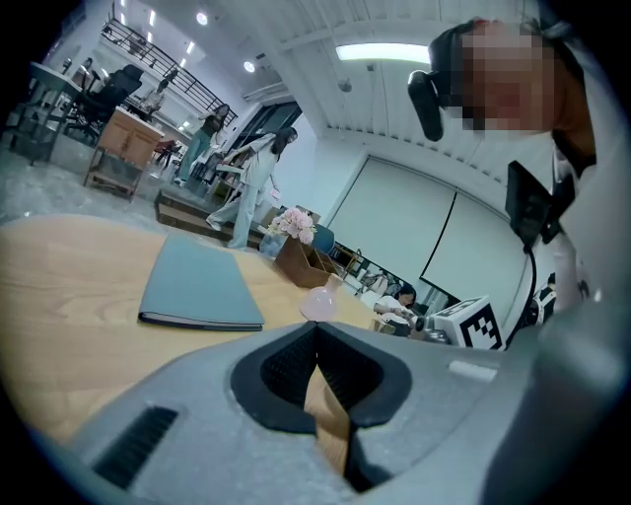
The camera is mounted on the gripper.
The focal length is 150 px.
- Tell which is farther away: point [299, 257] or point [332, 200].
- Point [332, 200].
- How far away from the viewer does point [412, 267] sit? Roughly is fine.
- ~203 centimetres.
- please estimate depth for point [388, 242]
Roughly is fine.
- ~223 centimetres.
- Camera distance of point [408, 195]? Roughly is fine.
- ~221 centimetres.
